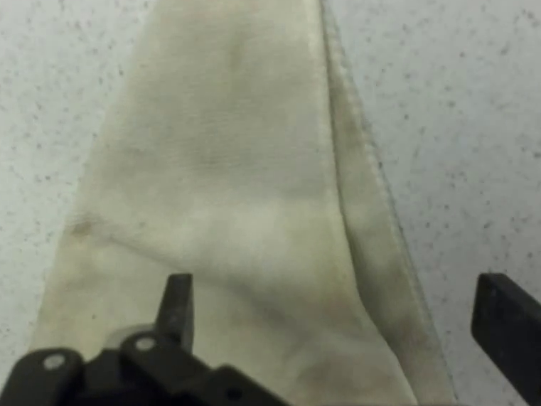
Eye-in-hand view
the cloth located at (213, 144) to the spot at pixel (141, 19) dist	5 centimeters
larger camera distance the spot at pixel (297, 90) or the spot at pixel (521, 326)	the spot at pixel (297, 90)
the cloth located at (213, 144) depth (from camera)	21 centimeters
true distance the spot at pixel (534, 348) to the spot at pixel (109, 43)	17 centimeters
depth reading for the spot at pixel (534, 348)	13 centimeters
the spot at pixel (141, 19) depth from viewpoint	20 centimeters
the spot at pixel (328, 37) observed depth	19 centimeters
